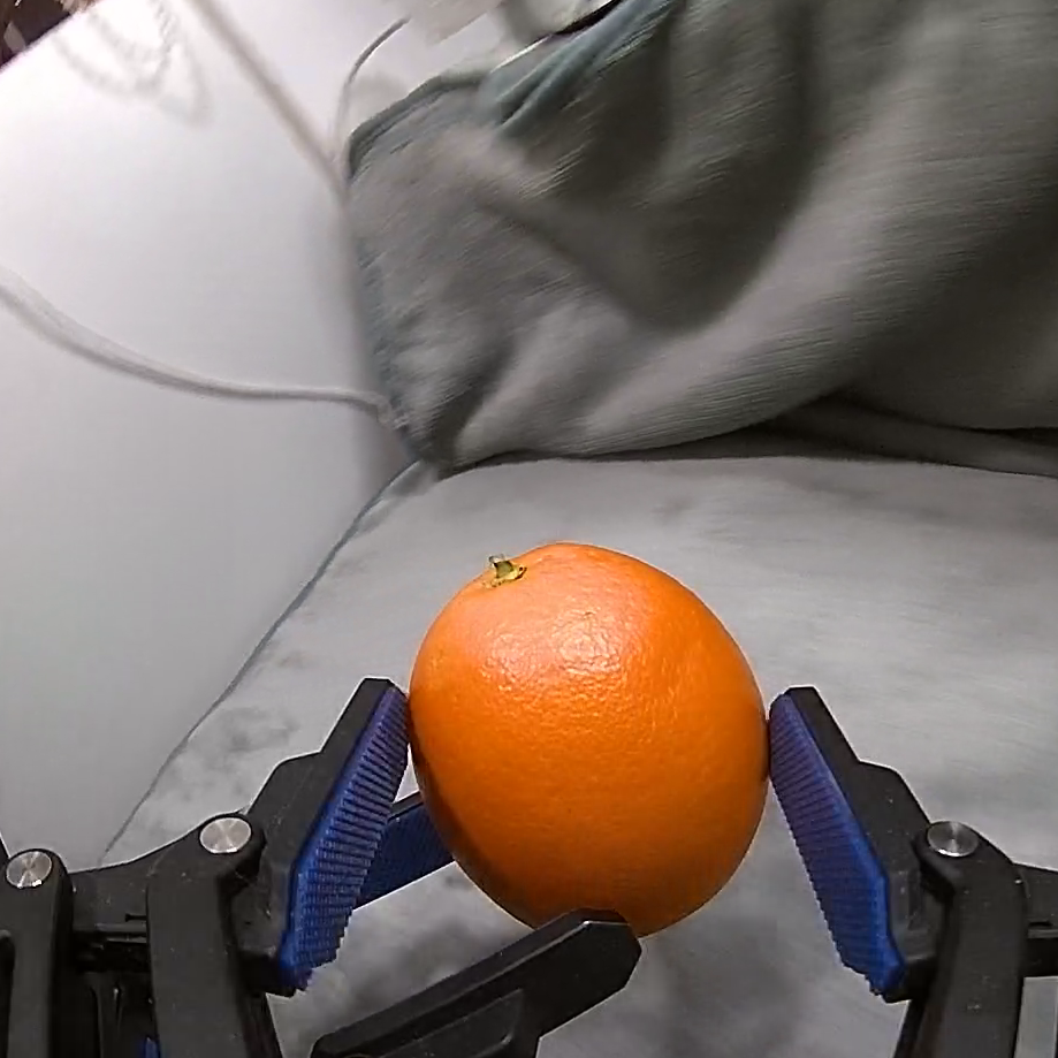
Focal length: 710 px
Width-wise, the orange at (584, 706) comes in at 61 millimeters.
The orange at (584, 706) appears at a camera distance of 104 millimeters.
